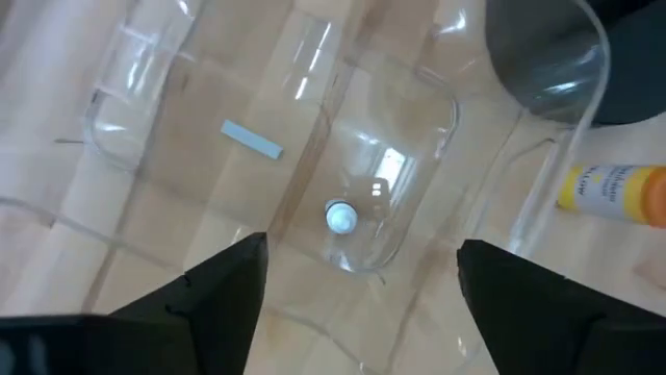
Prompt: what is distance of point (177,181) to the camera
A: 10.5 centimeters B: 22.2 centimeters C: 46.8 centimeters D: 98.6 centimeters
Response: B

Prompt: How much distance separates the camera from point (333,40)?
A: 22.2 centimeters B: 45.2 centimeters
Response: A

Prompt: please estimate depth for point (326,295)
A: 10.1 centimeters B: 15.5 centimeters C: 6.7 centimeters D: 23.6 centimeters
Response: D

Prompt: Is point (372,92) out past 10 centimeters from the camera?
A: No B: Yes
Response: B

Prompt: Give me the depth of point (395,111).
A: 56.1 centimeters B: 22.9 centimeters C: 87.7 centimeters D: 35.9 centimeters
Response: B

Prompt: What's the distance from my viewpoint to point (336,232)?
A: 12.2 centimeters B: 3.4 centimeters C: 23.3 centimeters D: 6.4 centimeters
Response: C

Prompt: Measure how far point (177,181) and point (395,111) are from each other.
A: 7.2 centimeters B: 3.4 centimeters C: 15.3 centimeters
Response: C

